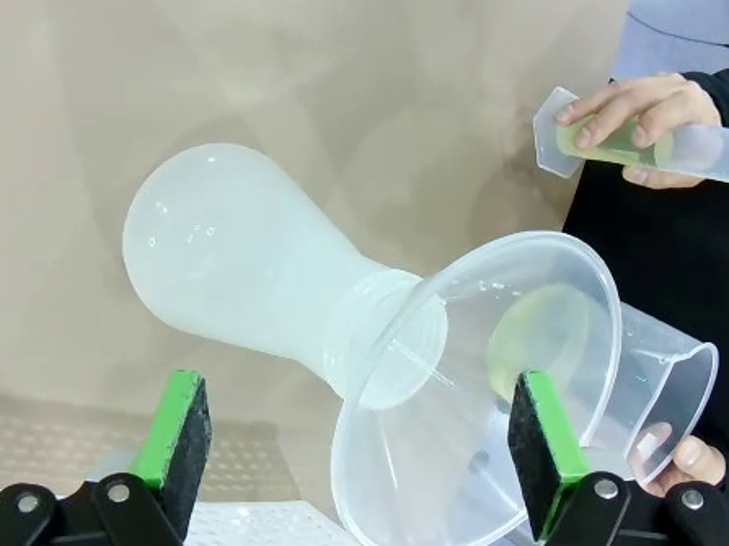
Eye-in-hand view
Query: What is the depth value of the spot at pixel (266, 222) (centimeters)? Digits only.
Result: 33.6
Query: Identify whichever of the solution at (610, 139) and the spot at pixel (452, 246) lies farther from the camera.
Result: spot at pixel (452, 246)
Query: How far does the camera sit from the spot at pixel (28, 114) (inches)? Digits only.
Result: 9.6
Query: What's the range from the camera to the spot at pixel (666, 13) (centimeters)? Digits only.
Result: 204.1
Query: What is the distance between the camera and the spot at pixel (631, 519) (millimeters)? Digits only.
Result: 90
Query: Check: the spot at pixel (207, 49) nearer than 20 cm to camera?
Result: no
